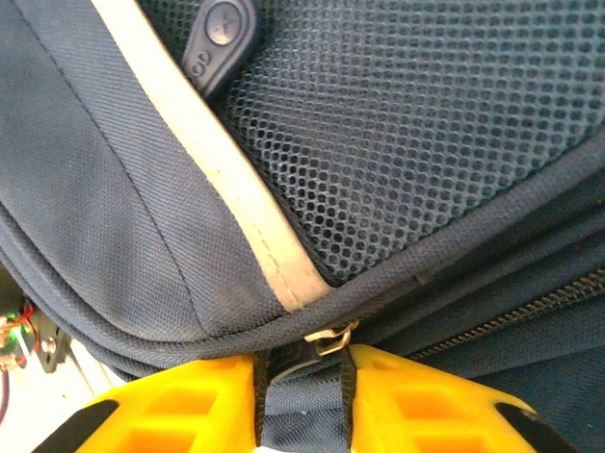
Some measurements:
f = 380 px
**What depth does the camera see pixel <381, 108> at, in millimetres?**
Around 71 millimetres.

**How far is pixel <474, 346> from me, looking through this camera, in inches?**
Approximately 3.9 inches.

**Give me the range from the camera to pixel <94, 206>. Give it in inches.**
I'd estimate 3.6 inches.

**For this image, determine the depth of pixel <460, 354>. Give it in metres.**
Around 0.101 metres.

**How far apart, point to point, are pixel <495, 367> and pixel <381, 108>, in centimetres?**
roughly 7.6 centimetres

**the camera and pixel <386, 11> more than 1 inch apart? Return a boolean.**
true

